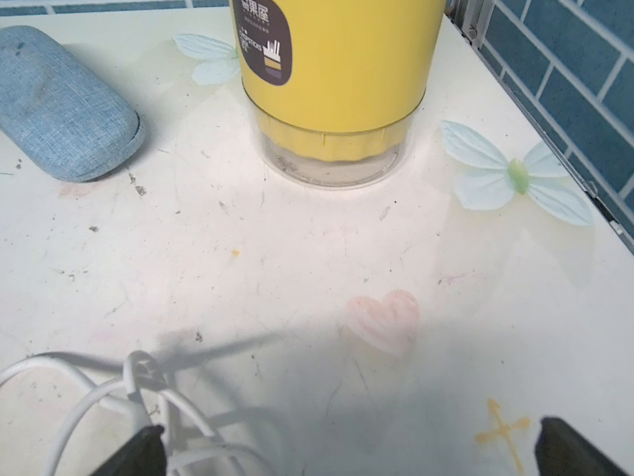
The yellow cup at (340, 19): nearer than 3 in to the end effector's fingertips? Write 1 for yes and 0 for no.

0

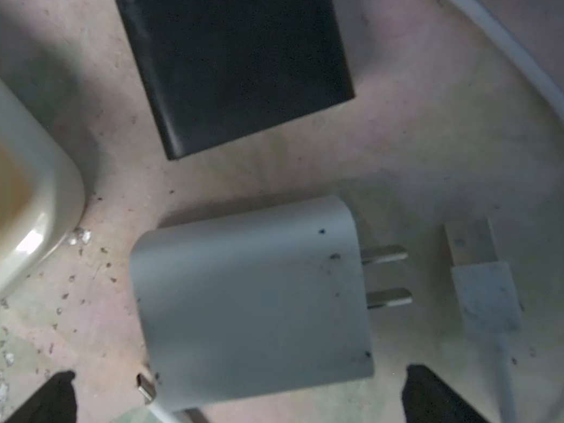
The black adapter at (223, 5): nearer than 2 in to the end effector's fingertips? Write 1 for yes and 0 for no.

0

